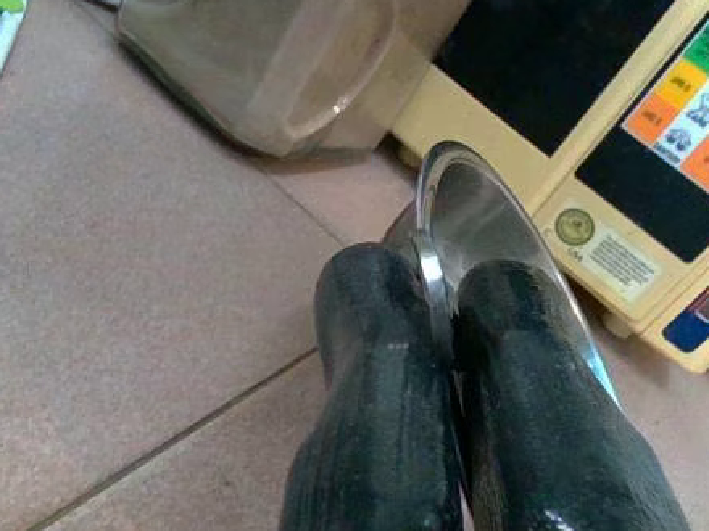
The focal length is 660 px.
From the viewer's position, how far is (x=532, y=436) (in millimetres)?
62

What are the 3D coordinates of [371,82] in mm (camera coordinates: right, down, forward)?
(8, -81, 284)

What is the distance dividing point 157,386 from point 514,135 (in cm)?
22.0

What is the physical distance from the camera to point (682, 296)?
0.306 meters

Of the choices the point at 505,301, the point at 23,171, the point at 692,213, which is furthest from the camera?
the point at 692,213

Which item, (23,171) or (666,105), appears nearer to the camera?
(23,171)

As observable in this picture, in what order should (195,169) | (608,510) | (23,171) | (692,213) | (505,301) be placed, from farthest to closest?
(692,213), (195,169), (23,171), (505,301), (608,510)

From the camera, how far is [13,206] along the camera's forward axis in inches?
7.76

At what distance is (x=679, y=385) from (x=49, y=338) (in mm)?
332

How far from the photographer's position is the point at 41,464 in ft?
0.477

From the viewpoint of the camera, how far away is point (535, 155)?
1.042ft

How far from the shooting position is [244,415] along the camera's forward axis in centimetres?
18.3

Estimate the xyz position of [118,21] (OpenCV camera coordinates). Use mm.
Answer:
(-105, -110, 295)

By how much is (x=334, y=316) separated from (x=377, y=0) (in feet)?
0.627

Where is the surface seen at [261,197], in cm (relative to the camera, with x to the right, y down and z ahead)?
(-3.8, -2.9, 27.3)

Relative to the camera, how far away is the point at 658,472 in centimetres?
6.1

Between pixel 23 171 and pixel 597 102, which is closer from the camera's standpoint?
pixel 23 171

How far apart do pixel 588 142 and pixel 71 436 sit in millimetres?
254

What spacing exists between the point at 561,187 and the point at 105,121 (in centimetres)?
20.9

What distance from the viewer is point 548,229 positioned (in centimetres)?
32.5

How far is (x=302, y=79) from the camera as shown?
0.257m

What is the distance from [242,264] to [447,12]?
148 mm

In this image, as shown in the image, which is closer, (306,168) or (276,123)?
(276,123)
